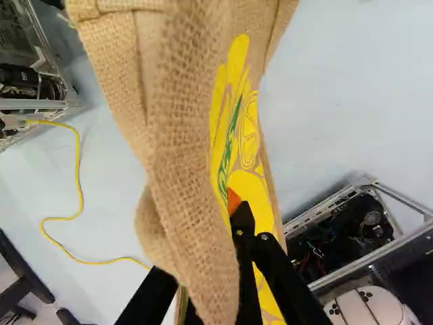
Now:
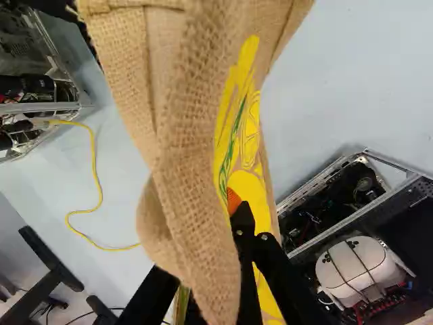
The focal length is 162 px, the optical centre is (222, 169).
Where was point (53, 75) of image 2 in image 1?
[39, 68]
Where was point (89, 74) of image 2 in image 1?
[80, 70]
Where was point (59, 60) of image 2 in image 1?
[48, 52]
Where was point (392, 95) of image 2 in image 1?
[404, 126]
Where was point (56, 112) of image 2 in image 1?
[38, 110]
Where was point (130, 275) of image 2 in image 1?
[107, 292]
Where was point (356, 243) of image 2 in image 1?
[370, 295]
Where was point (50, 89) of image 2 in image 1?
[33, 84]
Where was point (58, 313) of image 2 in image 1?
[25, 324]
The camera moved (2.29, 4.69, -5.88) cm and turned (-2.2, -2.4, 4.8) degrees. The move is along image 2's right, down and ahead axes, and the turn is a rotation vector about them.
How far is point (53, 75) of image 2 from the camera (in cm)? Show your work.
In image 1: (39, 68)
Lens distortion: too large to triangulate
Estimated depth ~ 53.2 cm
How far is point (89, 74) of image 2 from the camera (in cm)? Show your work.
In image 1: (80, 70)
Lens distortion: small
Corrected for the turn = (80, 70) rotated by (2.2, 2.4, -4.8) degrees = (81, 77)
Parallax in x = 81 - 89 = -8 px, too small to triangulate
Estimated depth ~ 64.4 cm
